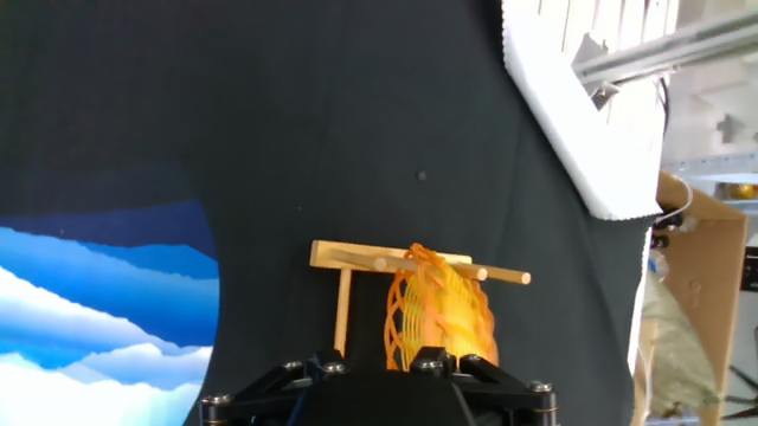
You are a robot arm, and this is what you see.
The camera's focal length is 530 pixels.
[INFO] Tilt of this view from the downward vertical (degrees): 27
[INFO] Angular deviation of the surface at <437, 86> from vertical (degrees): 90
